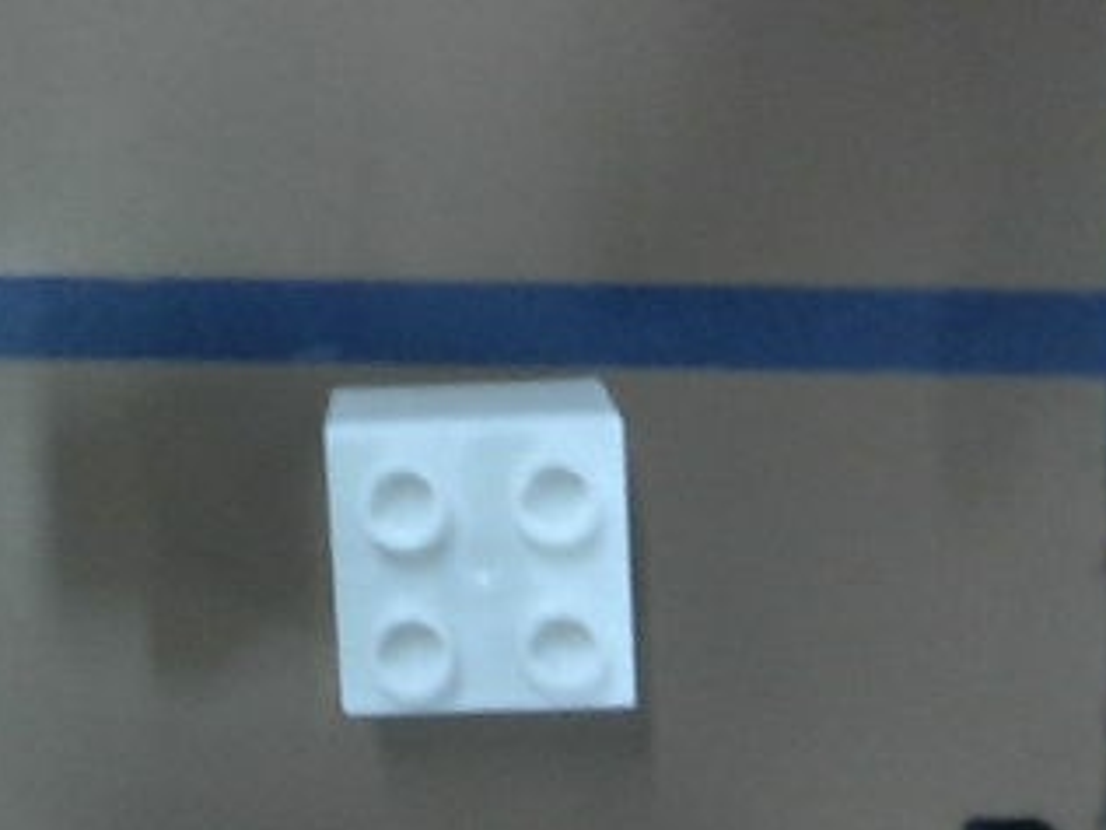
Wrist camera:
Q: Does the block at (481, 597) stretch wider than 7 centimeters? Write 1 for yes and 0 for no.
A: 0
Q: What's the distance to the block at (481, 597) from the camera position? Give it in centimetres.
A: 17.8
